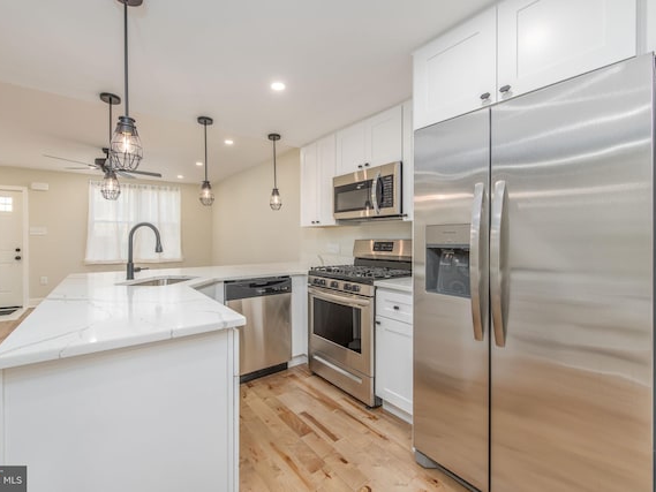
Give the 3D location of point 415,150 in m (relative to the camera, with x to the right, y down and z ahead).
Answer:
(0.47, -0.52, 1.74)

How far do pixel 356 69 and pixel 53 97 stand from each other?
2.56m

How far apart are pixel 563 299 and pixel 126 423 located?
160 cm

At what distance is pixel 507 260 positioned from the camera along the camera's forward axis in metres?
1.36

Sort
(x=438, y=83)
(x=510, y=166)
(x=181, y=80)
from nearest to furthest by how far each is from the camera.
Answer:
1. (x=510, y=166)
2. (x=438, y=83)
3. (x=181, y=80)

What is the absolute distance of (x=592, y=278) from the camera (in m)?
1.16

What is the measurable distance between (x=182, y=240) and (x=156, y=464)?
604cm

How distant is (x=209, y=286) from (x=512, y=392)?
208 centimetres

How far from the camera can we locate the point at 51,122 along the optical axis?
315 centimetres

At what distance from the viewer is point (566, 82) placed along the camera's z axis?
1237 mm

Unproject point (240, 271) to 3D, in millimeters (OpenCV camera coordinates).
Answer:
(-835, 241, 2971)

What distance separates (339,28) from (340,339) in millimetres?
2089

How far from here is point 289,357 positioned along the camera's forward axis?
117 inches

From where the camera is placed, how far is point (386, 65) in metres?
2.01

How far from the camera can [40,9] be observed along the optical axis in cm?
147

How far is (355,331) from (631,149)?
1846 millimetres

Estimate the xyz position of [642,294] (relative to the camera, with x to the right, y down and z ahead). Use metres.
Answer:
(1.01, 0.16, 1.06)

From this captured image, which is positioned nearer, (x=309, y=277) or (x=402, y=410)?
(x=402, y=410)

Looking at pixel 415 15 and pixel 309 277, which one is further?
pixel 309 277

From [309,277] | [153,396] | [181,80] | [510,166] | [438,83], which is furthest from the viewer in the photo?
[309,277]

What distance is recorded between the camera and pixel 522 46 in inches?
54.5

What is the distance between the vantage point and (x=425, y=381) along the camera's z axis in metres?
1.70

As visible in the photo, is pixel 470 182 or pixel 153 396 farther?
pixel 470 182
